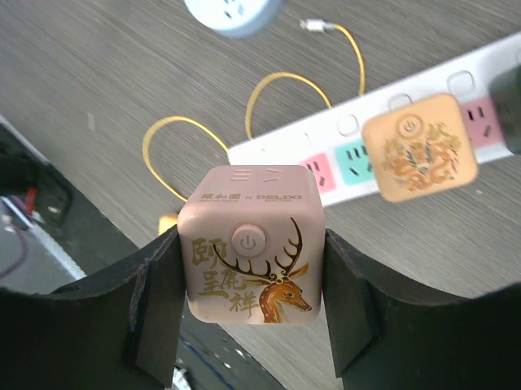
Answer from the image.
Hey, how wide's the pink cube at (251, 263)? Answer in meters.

0.056 m or so.

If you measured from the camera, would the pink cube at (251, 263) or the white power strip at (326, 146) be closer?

The pink cube is nearer the lens.

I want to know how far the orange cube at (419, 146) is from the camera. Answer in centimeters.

Somewhere near 19.0 cm.

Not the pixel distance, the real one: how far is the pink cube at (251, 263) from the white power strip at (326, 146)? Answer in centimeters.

About 17.1 cm.

